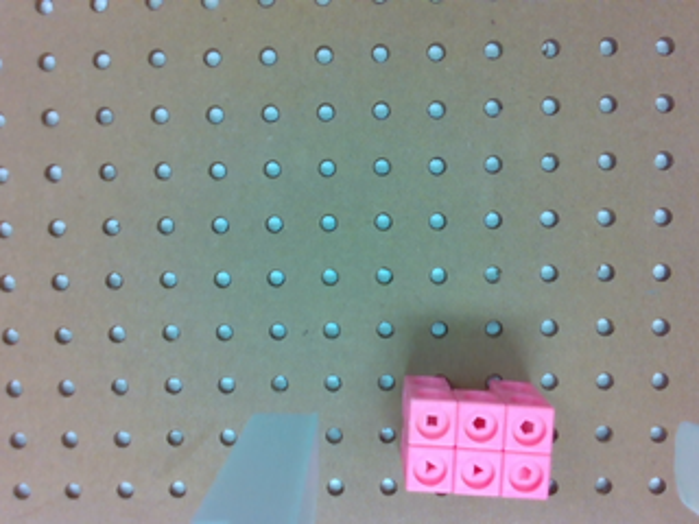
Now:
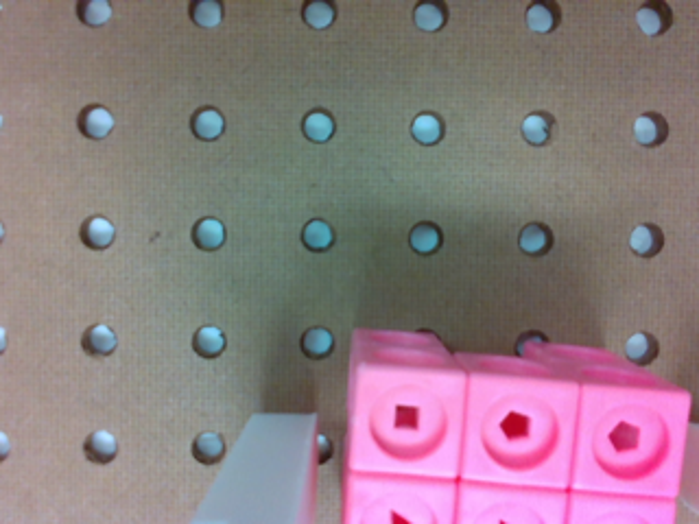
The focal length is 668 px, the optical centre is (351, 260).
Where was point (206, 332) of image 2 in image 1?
[331, 378]
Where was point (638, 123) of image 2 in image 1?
[544, 269]
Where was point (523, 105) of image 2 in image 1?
[484, 264]
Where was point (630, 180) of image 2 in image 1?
[540, 298]
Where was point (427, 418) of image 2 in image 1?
[440, 421]
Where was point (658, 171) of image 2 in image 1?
[554, 294]
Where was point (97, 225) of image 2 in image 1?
[276, 327]
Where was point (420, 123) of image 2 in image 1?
[434, 272]
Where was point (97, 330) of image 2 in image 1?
[277, 378]
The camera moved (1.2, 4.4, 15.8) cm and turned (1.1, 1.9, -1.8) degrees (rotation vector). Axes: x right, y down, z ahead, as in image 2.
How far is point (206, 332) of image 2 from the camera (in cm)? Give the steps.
In image 1: (331, 378)
Lens distortion: small
Without the rotation = (331, 378) rotated by (-1.1, -1.9, 1.8) degrees = (305, 390)
Shift in x = 305 - 206 = 99 px
Pixels from centre = 305 - 351 = -46 px
Depth = (focal length * move right - pixels from centre * move ahead) / shift = (668 * 1.2 - (-46) * 15.8) / 99 = (801.6 - (-726.8)) / 99 = 1528.4 / 99 = 15.4 cm
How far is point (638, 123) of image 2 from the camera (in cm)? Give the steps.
In image 1: (544, 269)
Lens distortion: small
Without the rotation = (544, 269) rotated by (-1.1, -1.9, 1.8) degrees = (520, 287)
Shift in y = 287 - 123 = 164 px
Pixels from centre = 287 - 260 = 27 px
Depth = (focal length * move down - pixels from centre * move ahead) / shift = (668 * 4.4 - 27 * 15.8) / 164 = (2939.2 - 426.6) / 164 = 2512.6 / 164 = 15.3 cm
